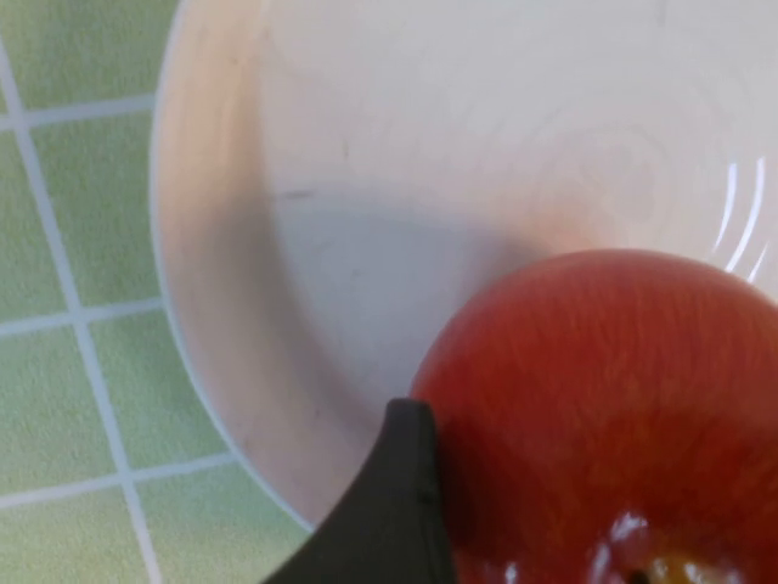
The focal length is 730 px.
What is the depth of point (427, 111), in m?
0.149
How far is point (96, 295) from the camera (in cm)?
15.2
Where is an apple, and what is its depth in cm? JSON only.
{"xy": [607, 391], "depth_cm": 9.4}
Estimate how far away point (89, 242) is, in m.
0.149
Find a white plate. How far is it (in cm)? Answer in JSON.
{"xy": [424, 146], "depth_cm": 15.2}
